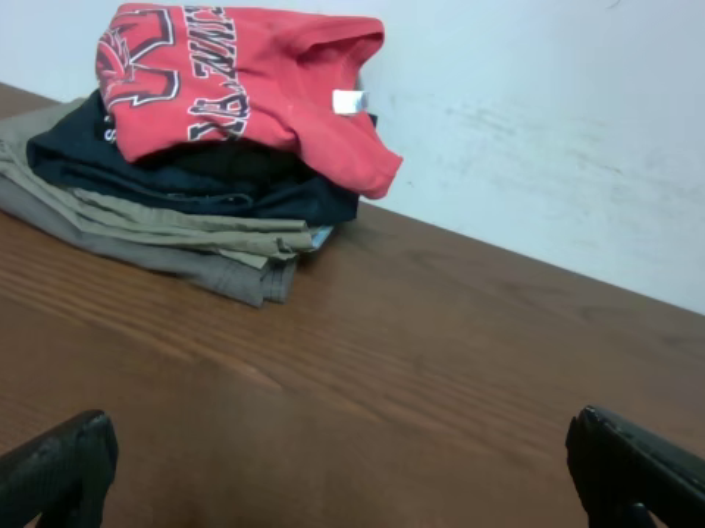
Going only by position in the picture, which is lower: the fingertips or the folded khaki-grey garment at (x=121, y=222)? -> the fingertips
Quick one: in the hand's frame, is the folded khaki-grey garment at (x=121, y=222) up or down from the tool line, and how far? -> 6.5 cm down
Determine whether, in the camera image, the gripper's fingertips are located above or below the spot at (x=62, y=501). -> above
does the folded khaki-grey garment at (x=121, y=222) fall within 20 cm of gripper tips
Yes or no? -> no
